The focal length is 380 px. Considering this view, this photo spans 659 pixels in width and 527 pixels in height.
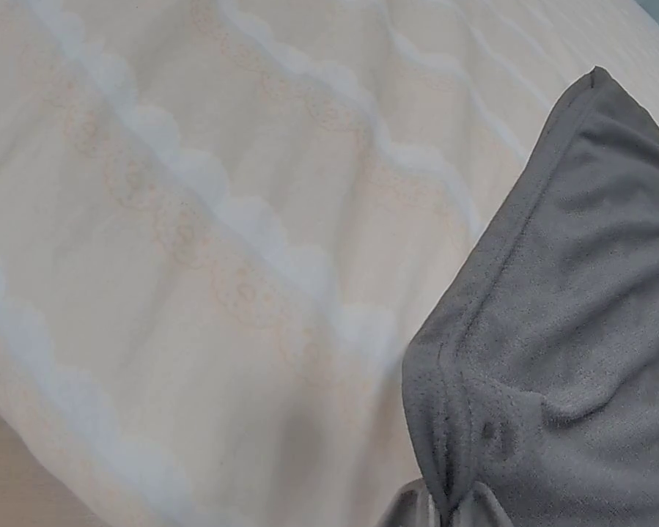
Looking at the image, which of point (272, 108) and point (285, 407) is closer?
point (285, 407)

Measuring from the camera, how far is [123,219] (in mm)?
122

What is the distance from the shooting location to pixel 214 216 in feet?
0.429

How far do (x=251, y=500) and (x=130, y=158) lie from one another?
0.117m

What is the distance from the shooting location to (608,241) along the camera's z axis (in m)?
0.173

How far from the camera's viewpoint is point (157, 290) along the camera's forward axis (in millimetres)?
116

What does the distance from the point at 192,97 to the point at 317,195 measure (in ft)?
0.219

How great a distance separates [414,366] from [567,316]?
7.8 centimetres

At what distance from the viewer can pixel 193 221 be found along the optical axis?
5.04 inches

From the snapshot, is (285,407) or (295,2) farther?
(295,2)

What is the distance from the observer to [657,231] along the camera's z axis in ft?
0.627

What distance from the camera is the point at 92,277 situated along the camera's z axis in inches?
4.46

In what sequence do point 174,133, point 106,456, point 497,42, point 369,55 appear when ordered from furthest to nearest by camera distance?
1. point 497,42
2. point 369,55
3. point 174,133
4. point 106,456

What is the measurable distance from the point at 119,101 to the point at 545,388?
198 mm

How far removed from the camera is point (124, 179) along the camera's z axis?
0.420 ft

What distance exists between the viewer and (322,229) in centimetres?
13.7

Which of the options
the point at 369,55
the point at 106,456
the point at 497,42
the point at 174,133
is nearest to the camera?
the point at 106,456

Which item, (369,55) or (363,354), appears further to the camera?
(369,55)

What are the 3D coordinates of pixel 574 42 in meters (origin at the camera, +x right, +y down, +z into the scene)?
(0.245, -0.248, 0.319)

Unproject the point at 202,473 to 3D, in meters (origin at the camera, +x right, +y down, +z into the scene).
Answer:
(-0.038, 0.058, 0.100)

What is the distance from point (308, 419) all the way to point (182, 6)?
0.628ft

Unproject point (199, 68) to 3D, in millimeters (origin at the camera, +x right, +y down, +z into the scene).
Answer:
(-59, -82, 157)
